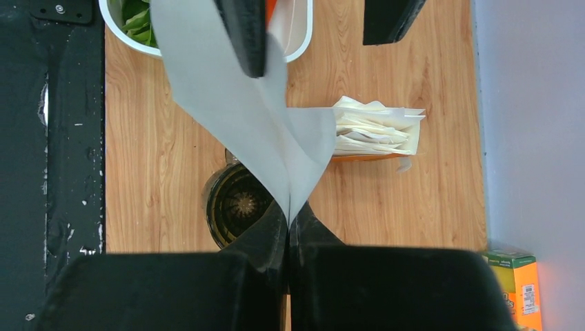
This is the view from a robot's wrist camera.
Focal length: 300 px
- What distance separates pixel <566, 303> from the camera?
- Around 520 millimetres.
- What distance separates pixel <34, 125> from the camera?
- Around 379 millimetres.
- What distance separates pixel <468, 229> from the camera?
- Around 608 millimetres.
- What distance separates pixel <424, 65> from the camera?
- Around 597 millimetres.
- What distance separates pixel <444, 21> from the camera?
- Around 622 millimetres.
